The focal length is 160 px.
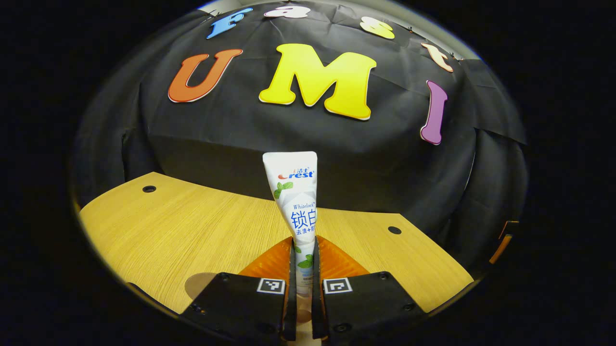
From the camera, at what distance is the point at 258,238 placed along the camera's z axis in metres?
0.313

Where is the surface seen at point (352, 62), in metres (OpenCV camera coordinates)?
(0.151, -0.425, 0.360)

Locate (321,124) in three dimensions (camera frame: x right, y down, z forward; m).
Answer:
(0.045, -0.171, 0.430)

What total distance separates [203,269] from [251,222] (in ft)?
0.666

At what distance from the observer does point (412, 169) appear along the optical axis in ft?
1.673

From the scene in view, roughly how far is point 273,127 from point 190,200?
36.1 centimetres

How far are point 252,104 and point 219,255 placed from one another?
17.84 inches

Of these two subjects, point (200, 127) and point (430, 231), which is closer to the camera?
point (200, 127)

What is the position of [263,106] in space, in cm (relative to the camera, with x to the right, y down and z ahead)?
(-12.9, -23.3, 40.3)

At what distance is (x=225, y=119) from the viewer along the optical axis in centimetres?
40.2

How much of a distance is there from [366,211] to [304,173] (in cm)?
54.8

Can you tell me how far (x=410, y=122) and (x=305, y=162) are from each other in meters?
0.534

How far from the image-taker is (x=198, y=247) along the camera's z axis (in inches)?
8.63

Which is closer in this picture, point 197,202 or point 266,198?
point 197,202

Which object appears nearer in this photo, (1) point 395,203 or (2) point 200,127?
(2) point 200,127

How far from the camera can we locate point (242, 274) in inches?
2.91

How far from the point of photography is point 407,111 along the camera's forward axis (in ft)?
1.360

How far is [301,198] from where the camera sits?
110 mm

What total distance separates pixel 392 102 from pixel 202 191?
737 millimetres

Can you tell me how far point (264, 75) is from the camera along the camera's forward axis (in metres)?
0.371

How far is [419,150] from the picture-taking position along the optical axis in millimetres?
477
